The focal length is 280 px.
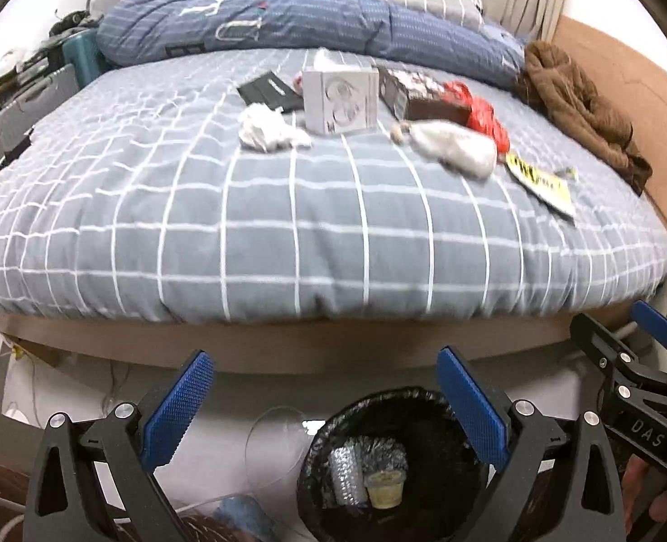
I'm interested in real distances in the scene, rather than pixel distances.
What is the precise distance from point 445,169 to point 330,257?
5.50 inches

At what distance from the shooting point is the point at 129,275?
16.6cm

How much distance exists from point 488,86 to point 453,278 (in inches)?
40.36

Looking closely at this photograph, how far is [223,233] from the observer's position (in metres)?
0.17

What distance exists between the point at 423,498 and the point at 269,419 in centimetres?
37.2

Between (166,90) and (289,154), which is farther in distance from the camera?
(166,90)

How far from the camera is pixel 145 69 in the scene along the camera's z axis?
1.799 feet

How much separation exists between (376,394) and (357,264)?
26.1 centimetres

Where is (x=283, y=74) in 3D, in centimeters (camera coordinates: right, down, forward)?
(-8.9, -36.5, 41.7)

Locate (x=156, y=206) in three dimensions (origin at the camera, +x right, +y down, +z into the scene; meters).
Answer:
(-0.133, -0.050, 0.176)

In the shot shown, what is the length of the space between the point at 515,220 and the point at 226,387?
0.63 m

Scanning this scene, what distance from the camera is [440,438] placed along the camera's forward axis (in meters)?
0.39

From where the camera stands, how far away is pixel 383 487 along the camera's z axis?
0.42 metres

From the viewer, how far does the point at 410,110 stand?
0.904ft

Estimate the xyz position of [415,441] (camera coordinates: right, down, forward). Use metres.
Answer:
(0.167, 0.337, 0.461)

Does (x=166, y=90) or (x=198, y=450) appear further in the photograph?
(x=198, y=450)

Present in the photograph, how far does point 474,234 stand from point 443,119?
0.602ft

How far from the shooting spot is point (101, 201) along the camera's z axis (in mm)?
170

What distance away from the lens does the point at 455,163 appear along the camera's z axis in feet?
0.72

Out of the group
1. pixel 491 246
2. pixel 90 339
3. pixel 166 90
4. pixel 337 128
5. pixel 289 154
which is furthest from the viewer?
pixel 166 90

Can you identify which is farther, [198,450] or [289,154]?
[198,450]

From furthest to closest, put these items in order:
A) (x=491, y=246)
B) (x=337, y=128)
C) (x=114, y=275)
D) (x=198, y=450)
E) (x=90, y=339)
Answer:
(x=198, y=450) > (x=90, y=339) > (x=337, y=128) > (x=491, y=246) > (x=114, y=275)

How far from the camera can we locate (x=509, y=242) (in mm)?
203
